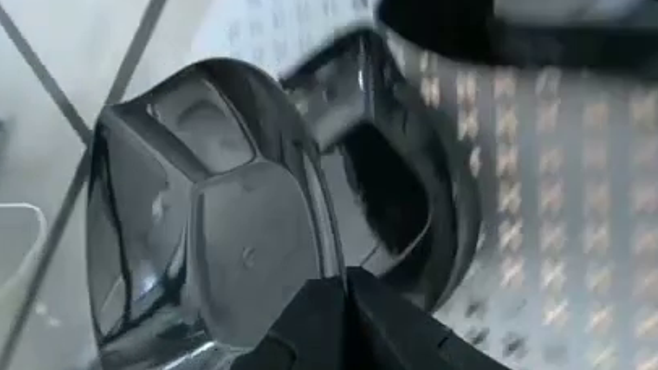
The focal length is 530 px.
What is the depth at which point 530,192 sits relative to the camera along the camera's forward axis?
0.484ft

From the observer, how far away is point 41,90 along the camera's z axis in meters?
2.071

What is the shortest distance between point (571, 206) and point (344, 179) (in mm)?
60

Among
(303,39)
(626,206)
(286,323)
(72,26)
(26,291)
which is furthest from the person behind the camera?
(26,291)

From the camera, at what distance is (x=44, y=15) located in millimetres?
2044

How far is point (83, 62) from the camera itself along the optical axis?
1920mm

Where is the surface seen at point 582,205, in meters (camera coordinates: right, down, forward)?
(0.065, 0.005, 0.141)

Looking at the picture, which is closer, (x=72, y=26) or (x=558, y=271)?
(x=558, y=271)

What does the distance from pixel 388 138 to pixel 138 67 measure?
177.0 cm

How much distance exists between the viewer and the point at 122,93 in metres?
1.809

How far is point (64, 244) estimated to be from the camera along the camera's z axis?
206.1 cm

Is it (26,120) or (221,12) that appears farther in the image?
(26,120)

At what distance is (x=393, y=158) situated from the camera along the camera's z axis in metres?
0.151

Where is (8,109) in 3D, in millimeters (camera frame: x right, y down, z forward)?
(-1428, -336, 2225)

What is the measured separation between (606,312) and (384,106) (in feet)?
0.262

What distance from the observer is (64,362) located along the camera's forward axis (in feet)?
6.961

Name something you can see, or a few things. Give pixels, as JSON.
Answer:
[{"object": "rounded glossy black mini plate", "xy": [219, 223]}]

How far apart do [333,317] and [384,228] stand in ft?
0.226
